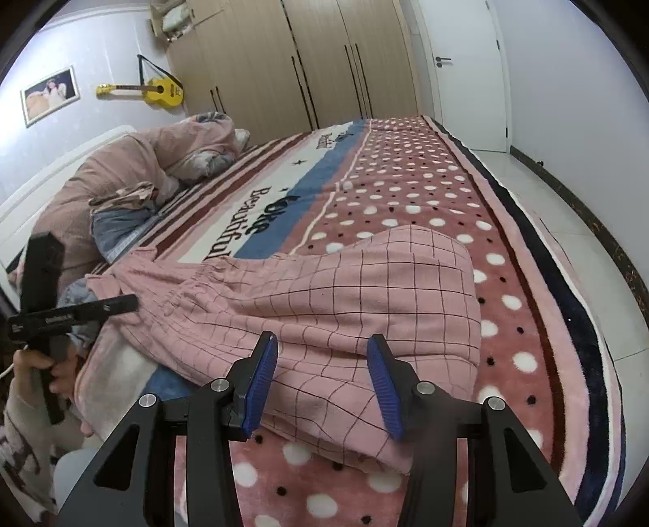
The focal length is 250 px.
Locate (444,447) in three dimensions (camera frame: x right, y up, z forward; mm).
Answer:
(32, -44, 47)

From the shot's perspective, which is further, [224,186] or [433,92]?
[433,92]

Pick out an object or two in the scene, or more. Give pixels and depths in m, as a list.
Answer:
- blanket [426,195]: 0.336 m

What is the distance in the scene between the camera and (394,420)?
68 millimetres

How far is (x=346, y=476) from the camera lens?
11.5cm

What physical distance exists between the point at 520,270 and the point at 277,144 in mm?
1179

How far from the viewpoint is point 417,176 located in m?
0.399

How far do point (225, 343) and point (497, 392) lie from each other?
0.633 feet

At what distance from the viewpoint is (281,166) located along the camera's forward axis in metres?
0.692

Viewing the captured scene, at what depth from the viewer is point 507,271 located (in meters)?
0.191

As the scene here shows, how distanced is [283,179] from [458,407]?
605 mm

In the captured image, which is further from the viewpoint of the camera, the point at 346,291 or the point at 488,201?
the point at 488,201

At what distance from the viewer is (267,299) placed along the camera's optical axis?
0.588ft

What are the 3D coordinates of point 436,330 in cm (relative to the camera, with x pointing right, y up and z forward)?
(6.3, -2.9, 12.1)

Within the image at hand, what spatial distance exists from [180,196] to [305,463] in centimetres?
105.7

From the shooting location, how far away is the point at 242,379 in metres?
0.080

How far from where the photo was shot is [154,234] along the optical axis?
576mm

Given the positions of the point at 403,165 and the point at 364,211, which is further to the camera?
the point at 403,165
